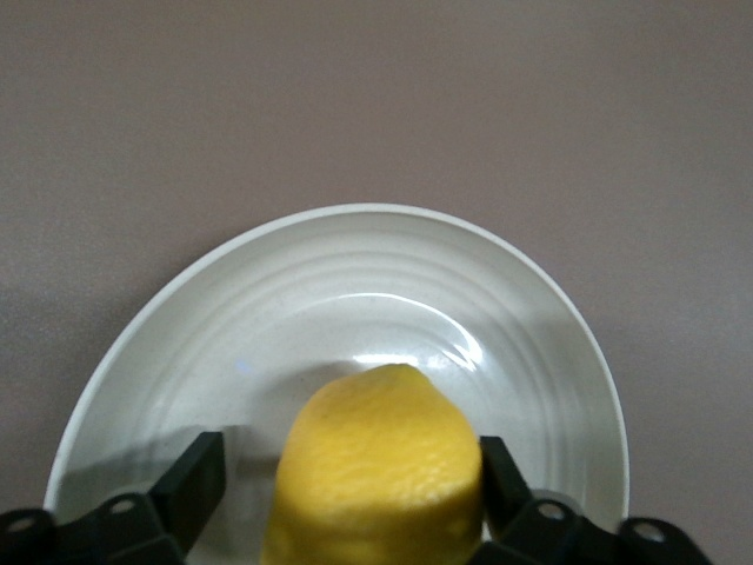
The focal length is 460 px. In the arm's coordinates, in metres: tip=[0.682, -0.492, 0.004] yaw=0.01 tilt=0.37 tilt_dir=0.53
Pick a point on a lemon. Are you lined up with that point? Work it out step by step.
Lemon: pixel (378, 485)
Spot straight below the gripper: (351, 460)
Offset right in the picture ≈ -0.007 m, ignoring height (the point only appears right of the landing spot because of the viewpoint)
Offset up in the picture ≈ 0.007 m, ignoring height (the point only appears below the landing spot because of the viewpoint)
Picture right, in the arm's axes = (cos(yaw), sin(yaw)) = (cos(0.01), sin(0.01)) = (1.000, 0.010)
Picture up, in the arm's axes = (-sin(yaw), cos(yaw)) = (-0.010, 1.000)
Move = offset right · picture right + offset up · picture up = -0.007 · (1.000, 0.010) + 0.007 · (-0.010, 1.000) = (-0.007, 0.007) m
New position = tip + move = (0.682, -0.492) + (-0.007, 0.007) = (0.675, -0.485) m
Length of the move = √((-0.007)² + 0.007²) = 0.010 m
Lined up (within 0.02 m)? 0.010 < 0.02, so yes
